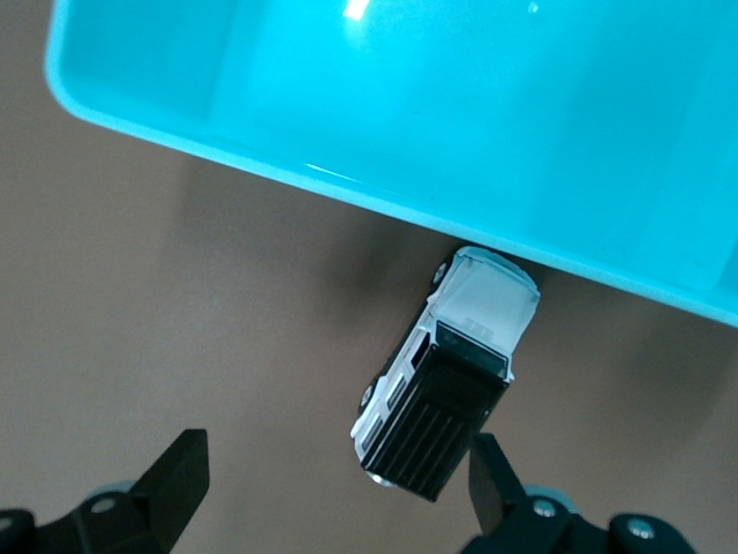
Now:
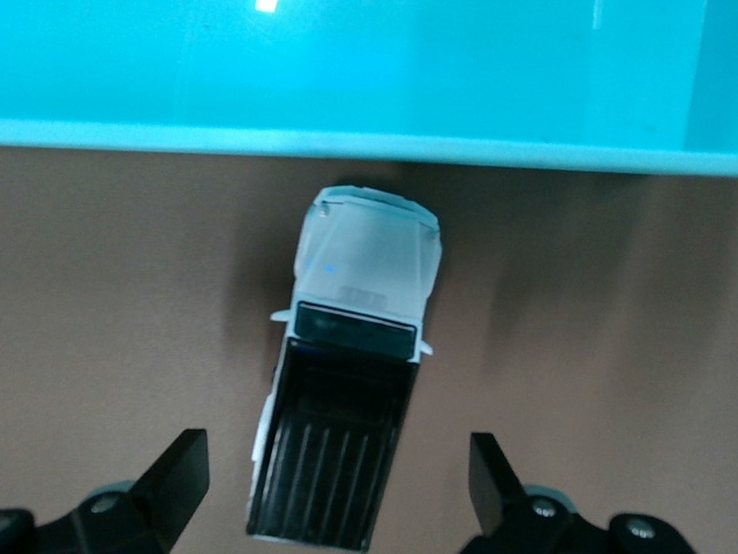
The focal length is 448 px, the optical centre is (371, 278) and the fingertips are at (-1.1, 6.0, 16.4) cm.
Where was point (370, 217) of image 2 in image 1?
[497, 276]
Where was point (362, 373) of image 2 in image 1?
[470, 379]
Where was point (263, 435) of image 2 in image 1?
[384, 399]
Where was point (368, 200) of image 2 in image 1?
[497, 263]
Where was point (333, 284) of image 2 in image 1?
[461, 315]
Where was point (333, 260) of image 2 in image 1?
[466, 299]
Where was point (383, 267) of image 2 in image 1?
[496, 312]
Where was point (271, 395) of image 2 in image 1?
[393, 372]
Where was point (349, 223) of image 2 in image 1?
[483, 277]
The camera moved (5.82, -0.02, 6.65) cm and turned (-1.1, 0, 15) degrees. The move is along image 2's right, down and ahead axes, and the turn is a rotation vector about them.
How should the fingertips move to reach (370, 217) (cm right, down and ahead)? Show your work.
In image 1: (497, 276)
Lens distortion: small
Corrected for the turn = (497, 276) rotated by (1.1, 0, -15) degrees = (491, 235)
Disparity in x = 491 − 370 = 121 px
Pixels from centre = 491 − 371 = 120 px
Depth = (focal length × move right − pixels from centre × move ahead) ÷ disparity = (448 × 5.82 − 120 × 6.65) ÷ 121 = (2607.36 − 798) ÷ 121 = 1809.36 ÷ 121 = 15.0 cm
Right of the camera = (x − centre x) × depth ÷ focal length = (370 − 371) × 15.0 ÷ 448 = 0.0 cm
Down from the camera = (y − centre y) × depth ÷ focal length = (217 − 278) × 15.0 ÷ 448 = -2.0 cm
Offset = (right, down, depth) − fingertips = (0.0, -2.0, 15.0) − (-1.1, 6.0, 16.4) = (1.1, -8.0, -1.4) cm
Between the fingers? no
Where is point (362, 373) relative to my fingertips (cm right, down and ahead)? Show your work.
In image 1: (470, 379)
Lens distortion: small
Corrected for the turn = (470, 379) rotated by (1.1, 0, -15) degrees = (491, 341)
Disparity in x = 491 − 362 = 129 px
Pixels from centre = 491 − 371 = 120 px
Depth = (focal length × move right − pixels from centre × move ahead) ÷ disparity = (448 × 5.82 − 120 × 6.65) ÷ 129 = (2607.36 − 798) ÷ 129 = 1809.36 ÷ 129 = 14.0 cm
Right of the camera = (x − centre x) × depth ÷ focal length = (362 − 371) × 14.0 ÷ 448 = -0.3 cm
Down from the camera = (y − centre y) × depth ÷ focal length = (373 − 278) × 14.0 ÷ 448 = 3.0 cm
Offset = (right, down, depth) − fingertips = (-0.3, 3.0, 14.0) − (-1.1, 6.0, 16.4) = (0.8, -3.0, -2.4) cm
Between the fingers? no
